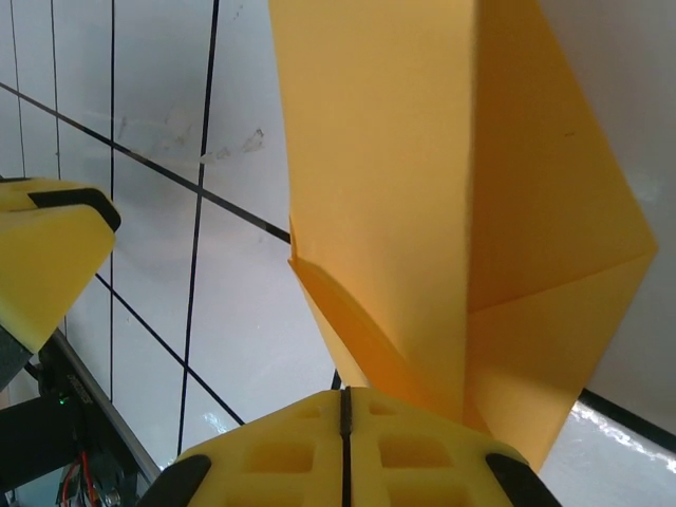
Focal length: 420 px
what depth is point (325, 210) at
Approximately 138 mm.
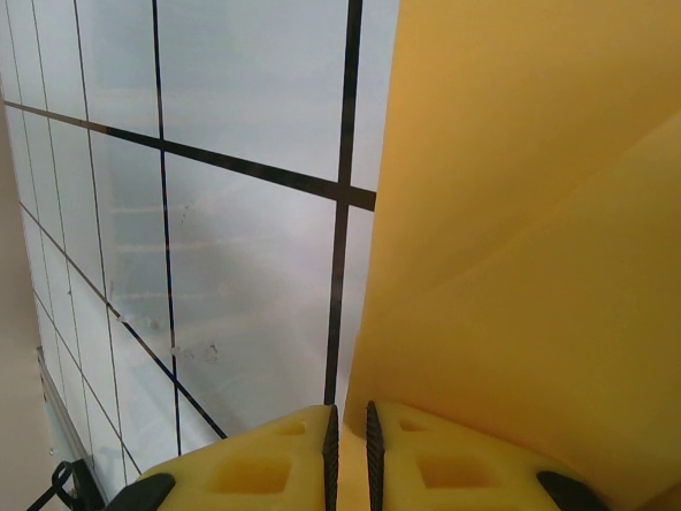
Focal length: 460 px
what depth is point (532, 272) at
Approximately 64 mm.
